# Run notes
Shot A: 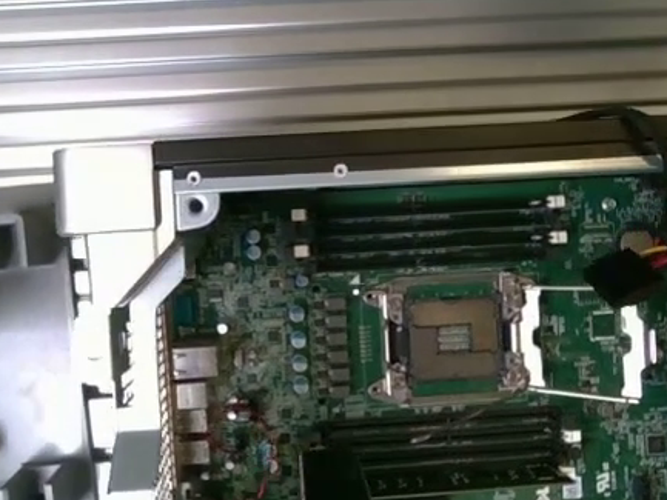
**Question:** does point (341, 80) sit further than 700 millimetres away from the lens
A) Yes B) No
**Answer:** B

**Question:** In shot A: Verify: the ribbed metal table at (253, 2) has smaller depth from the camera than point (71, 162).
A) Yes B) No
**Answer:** B

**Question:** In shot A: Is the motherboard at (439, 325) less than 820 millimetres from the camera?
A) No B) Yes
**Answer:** B

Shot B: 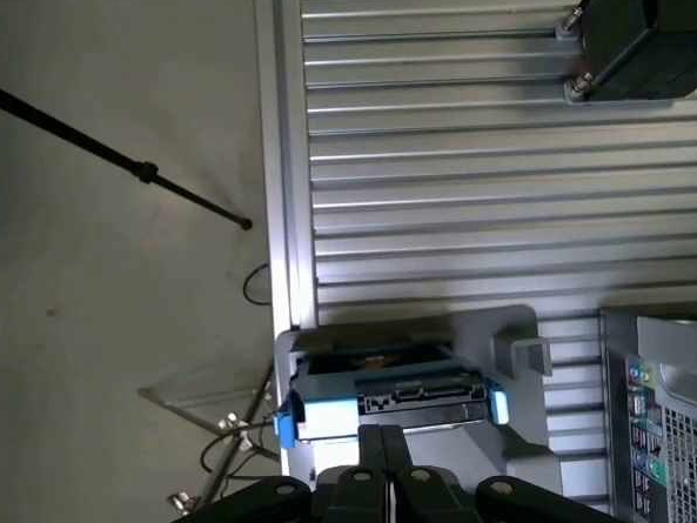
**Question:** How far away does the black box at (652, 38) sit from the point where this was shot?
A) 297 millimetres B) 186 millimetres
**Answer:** A

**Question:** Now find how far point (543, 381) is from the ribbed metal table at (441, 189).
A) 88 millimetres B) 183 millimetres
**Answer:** B

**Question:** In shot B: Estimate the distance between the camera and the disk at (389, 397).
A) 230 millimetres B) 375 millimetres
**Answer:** A

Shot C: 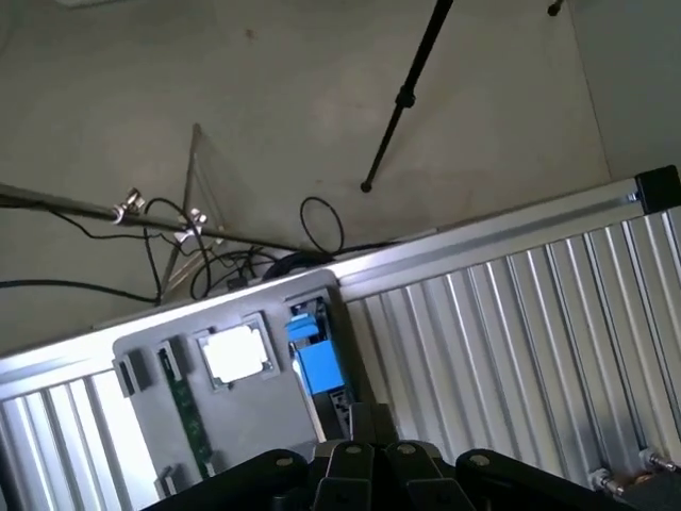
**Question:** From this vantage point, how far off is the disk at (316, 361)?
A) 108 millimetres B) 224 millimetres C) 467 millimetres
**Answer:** B

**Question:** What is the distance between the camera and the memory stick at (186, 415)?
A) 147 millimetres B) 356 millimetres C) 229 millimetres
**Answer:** B

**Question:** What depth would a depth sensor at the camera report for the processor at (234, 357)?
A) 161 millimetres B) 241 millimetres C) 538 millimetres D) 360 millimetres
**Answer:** D

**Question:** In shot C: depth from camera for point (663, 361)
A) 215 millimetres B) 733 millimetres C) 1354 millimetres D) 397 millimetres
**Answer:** D

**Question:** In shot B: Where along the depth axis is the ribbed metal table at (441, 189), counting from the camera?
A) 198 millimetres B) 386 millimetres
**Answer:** B

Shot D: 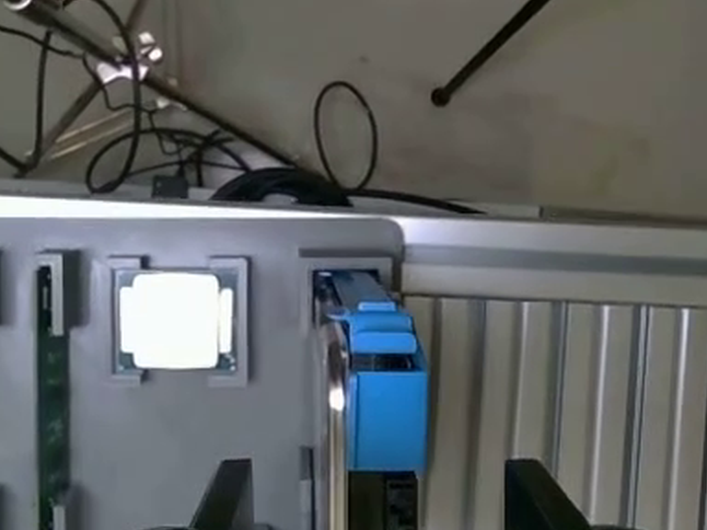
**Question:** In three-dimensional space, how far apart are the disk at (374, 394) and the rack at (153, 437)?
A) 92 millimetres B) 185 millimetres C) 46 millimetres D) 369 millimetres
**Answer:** B

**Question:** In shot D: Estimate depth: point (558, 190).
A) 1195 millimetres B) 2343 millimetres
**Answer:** A

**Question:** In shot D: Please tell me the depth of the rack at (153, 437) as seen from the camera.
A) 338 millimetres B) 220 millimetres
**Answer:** A

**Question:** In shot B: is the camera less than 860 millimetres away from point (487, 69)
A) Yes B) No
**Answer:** A

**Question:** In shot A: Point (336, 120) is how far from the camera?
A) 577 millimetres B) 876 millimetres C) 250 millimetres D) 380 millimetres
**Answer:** D

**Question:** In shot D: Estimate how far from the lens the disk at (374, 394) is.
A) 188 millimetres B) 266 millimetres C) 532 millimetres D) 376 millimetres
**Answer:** A

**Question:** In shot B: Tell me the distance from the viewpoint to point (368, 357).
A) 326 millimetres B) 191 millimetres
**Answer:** A

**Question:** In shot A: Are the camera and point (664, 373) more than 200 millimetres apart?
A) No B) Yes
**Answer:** B

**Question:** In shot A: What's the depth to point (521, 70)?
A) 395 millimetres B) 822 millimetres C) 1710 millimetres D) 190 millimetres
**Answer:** A

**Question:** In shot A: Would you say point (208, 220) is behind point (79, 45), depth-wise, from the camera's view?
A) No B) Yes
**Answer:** A

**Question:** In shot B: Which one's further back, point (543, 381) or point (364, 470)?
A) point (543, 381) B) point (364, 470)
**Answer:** A

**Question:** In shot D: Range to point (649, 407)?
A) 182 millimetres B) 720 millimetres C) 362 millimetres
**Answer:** C

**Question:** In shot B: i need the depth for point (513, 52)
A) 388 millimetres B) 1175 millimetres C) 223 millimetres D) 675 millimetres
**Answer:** A

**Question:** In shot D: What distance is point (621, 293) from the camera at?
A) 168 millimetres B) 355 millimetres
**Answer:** B

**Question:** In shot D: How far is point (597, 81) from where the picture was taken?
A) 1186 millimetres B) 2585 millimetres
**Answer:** A

